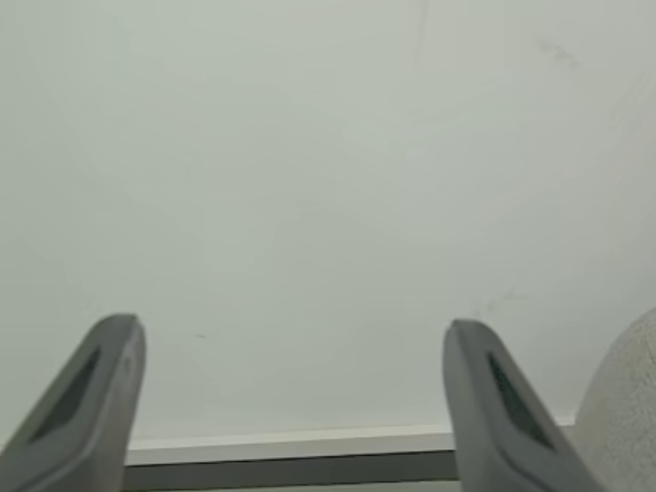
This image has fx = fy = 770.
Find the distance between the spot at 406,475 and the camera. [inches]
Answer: 31.9 inches
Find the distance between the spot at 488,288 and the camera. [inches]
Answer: 28.2 inches
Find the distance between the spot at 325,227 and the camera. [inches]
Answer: 27.8 inches
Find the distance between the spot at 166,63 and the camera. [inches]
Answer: 25.9 inches
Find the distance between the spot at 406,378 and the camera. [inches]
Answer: 30.1 inches
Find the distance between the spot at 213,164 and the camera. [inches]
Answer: 27.2 inches
